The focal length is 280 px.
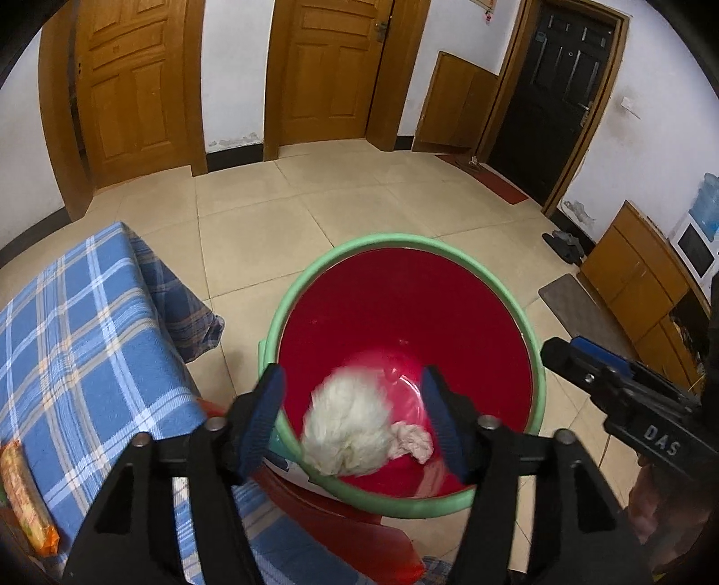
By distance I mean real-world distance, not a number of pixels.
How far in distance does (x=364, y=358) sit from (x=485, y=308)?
0.218 m

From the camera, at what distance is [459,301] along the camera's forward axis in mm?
298

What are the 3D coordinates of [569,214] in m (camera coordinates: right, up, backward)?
(1.624, 0.633, -1.572)

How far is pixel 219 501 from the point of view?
4.4 centimetres

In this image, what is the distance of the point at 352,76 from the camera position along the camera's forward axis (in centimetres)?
150.6

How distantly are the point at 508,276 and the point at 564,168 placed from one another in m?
1.295

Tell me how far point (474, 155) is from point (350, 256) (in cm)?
252.2

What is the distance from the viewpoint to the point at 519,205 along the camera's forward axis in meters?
1.748

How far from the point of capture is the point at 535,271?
122.6 centimetres

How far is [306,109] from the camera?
1.557 meters

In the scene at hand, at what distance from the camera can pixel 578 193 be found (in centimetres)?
143.9

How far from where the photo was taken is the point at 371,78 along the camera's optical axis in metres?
1.575

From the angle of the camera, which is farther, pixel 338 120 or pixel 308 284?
pixel 338 120

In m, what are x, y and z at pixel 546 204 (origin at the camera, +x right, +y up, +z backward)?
(1.529, 0.747, -1.744)

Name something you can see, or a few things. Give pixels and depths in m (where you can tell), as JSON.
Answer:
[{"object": "white crumpled paper ball", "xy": [346, 432], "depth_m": 0.155}, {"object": "snack packet", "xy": [27, 495]}, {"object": "blue plaid cloth", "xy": [82, 337]}, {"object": "smaller crumpled paper", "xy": [410, 444]}, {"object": "cabinet", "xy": [639, 278]}, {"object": "red stool", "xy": [342, 531], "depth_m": 0.195}]

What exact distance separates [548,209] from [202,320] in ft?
7.689

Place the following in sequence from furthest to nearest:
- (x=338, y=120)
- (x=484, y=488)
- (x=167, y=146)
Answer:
1. (x=338, y=120)
2. (x=167, y=146)
3. (x=484, y=488)

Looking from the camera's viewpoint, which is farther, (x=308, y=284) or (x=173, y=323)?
(x=173, y=323)
